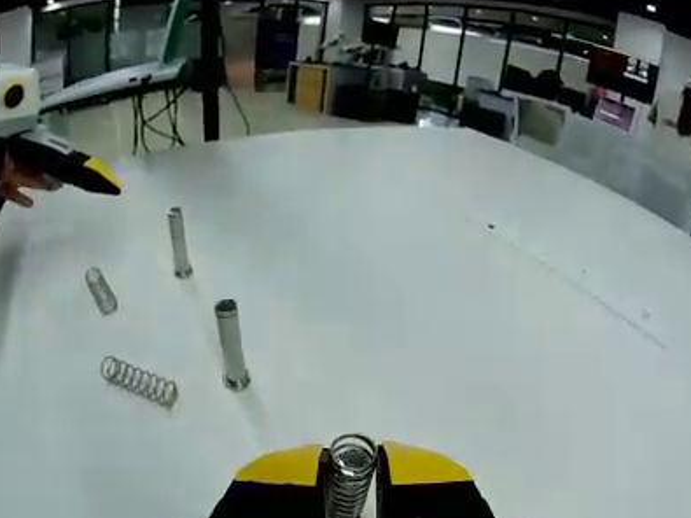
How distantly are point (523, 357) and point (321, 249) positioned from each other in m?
0.20

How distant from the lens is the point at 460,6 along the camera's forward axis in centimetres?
471.8

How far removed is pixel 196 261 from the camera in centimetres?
30.8

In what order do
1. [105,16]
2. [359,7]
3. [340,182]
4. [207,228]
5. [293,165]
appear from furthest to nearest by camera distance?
1. [359,7]
2. [105,16]
3. [293,165]
4. [340,182]
5. [207,228]

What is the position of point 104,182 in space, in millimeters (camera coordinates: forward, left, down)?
(287, 222, -75)

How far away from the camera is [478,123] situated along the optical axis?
4589mm

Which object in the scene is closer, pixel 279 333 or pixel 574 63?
pixel 279 333

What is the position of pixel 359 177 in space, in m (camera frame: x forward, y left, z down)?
(0.537, -0.021, -0.120)

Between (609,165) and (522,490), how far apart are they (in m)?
1.03

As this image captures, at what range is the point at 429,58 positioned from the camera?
17.591ft

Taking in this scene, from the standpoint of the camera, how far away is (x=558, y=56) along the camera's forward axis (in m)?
4.12

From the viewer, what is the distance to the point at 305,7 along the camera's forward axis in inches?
204.99

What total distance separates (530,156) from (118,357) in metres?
1.03

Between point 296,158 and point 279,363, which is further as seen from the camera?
point 296,158

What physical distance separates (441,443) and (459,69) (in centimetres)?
610.4

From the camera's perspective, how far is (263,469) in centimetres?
8.7

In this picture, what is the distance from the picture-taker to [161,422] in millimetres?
169

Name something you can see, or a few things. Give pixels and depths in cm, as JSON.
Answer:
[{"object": "spring", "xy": [352, 478], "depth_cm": 10.8}]
